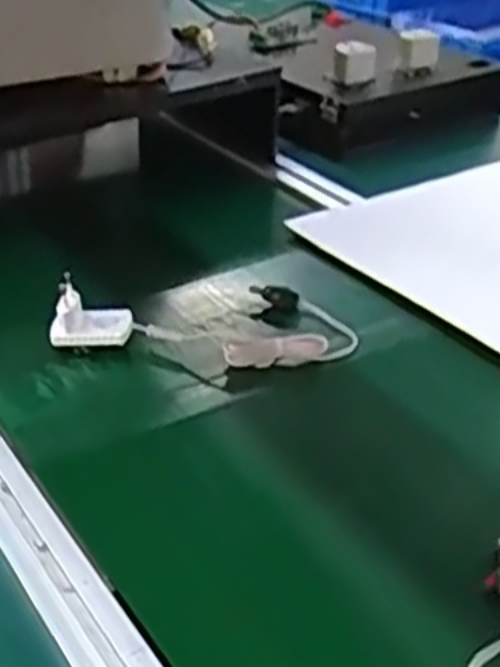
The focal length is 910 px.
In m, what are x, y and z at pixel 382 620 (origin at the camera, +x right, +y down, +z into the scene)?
(0.087, 0.189, 0.596)

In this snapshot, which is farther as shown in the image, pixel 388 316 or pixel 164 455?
pixel 388 316

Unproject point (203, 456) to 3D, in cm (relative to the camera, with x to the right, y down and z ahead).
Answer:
(-3.1, 8.4, 61.8)

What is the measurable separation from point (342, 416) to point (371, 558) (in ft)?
0.320

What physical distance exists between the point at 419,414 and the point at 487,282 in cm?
22.4

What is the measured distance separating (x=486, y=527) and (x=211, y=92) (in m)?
0.536

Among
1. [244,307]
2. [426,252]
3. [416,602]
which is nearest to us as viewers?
[416,602]

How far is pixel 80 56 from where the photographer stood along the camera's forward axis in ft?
3.006

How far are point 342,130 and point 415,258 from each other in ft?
0.819

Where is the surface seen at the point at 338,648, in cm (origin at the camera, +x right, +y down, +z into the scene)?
(5.9, 20.8, 59.3)

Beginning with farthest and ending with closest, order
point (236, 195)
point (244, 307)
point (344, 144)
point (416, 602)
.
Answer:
point (236, 195) → point (344, 144) → point (244, 307) → point (416, 602)

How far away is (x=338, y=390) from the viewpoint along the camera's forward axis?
25.98 inches

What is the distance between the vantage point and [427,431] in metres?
0.620

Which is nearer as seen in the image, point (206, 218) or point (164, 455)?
point (164, 455)

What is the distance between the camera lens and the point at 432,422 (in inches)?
24.50

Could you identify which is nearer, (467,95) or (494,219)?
(494,219)

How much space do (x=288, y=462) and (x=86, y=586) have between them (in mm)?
185

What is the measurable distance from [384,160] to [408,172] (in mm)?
35

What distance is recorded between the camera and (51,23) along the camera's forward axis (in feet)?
2.906

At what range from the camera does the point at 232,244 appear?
3.909 ft

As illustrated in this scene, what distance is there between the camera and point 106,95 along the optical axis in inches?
37.85

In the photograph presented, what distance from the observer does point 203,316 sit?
76.3 cm

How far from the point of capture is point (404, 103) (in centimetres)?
109.0
